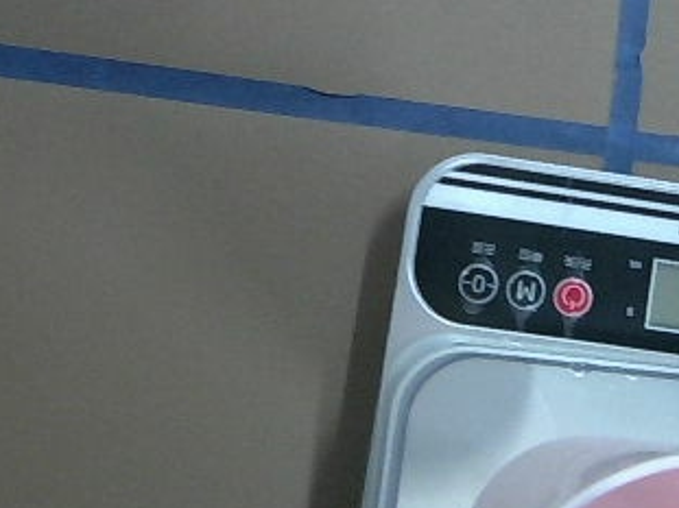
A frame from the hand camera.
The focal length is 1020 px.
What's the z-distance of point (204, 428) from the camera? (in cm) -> About 32.0 cm from the camera.
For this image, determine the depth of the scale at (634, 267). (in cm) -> The camera is 30.7 cm from the scale at (634, 267).
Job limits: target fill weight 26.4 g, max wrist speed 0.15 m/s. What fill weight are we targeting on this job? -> The target fill weight is 26.4 g.
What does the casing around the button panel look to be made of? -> Smooth, light-coloured plastic
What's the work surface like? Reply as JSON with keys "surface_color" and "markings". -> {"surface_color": "brownish grey", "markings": "blue tape lines"}
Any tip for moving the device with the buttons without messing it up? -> Hold it by the sides of its body, keep it level, and stay off the buttons and the weighing platform.
